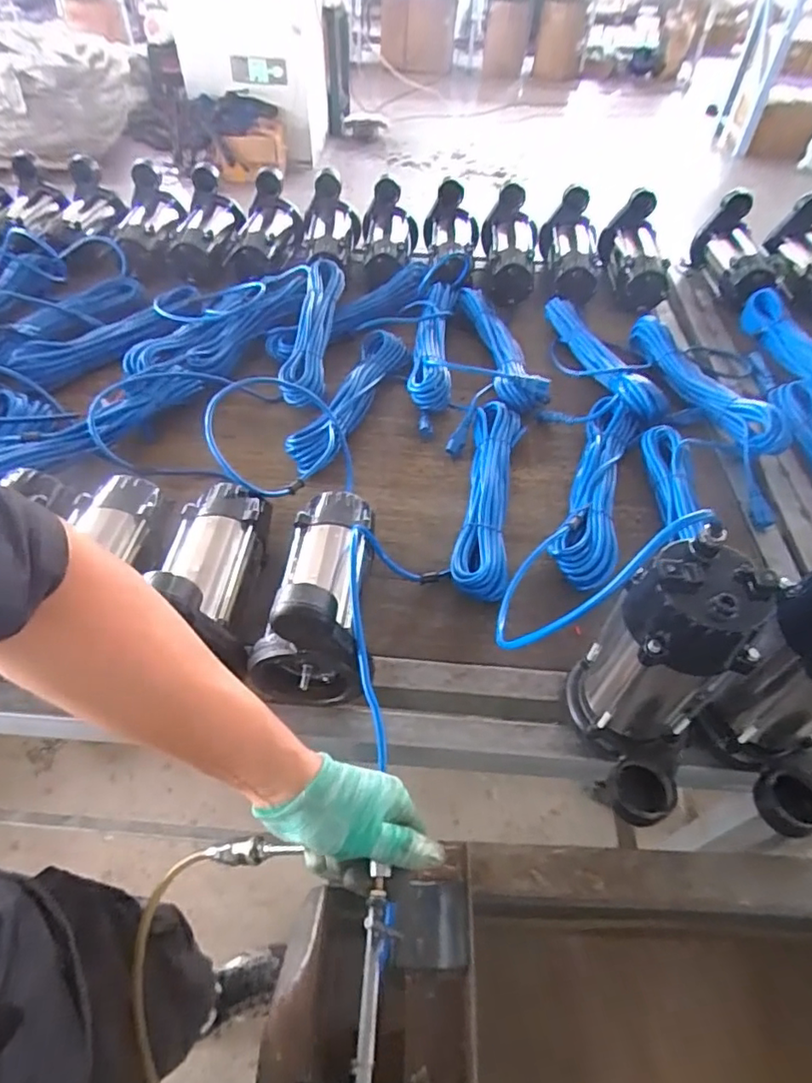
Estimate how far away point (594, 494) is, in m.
0.755
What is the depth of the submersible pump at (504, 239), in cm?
117.2
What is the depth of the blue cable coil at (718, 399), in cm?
92.8
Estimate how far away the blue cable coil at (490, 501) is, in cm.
78.1
